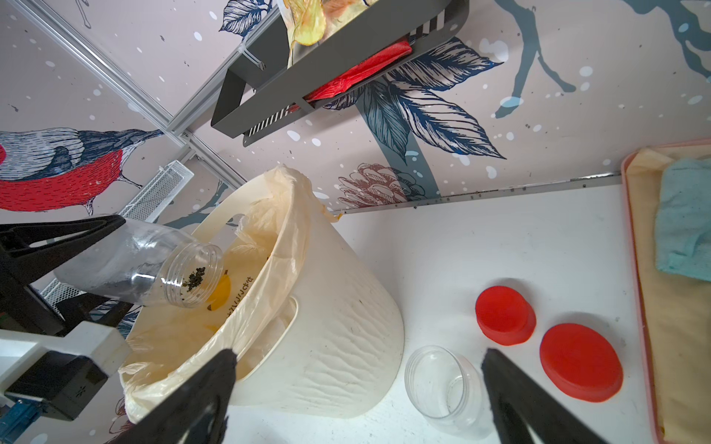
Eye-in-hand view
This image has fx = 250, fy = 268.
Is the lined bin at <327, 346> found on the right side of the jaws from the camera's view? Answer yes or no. No
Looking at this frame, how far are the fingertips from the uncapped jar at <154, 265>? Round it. About 0.23 m
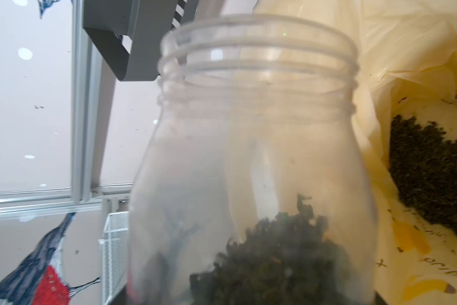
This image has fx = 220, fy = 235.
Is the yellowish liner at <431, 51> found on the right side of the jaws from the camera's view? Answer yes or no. Yes
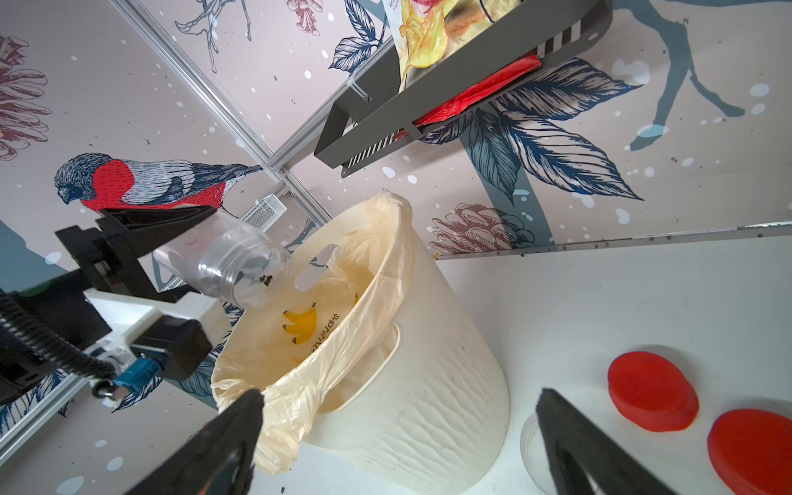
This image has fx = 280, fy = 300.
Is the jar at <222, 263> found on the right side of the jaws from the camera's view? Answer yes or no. No
